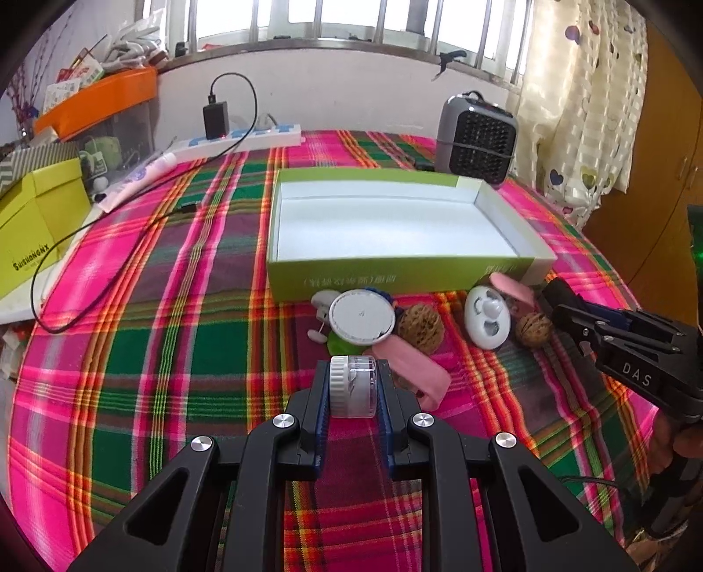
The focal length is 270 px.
If a waterline drawn on the image rose steadily from its bottom edge, which of the white power strip or the white lid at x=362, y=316 would it reach first?
Answer:
The white lid
After rotating the image 360 degrees, does the grey heater appear to the left of the white power strip?
Answer:
No
To widen the gap between the white lid and the grey heater by moving only the grey heater, should it be shoved right or left in the image?
Answer:
Right
Does the grey heater fail to be nearer the lens than the white lid?
Answer:
Yes
In pixel coordinates with the origin at the top-left and y increasing downward, which has the smaller y value: the white lid or the white power strip?
Answer:
The white power strip
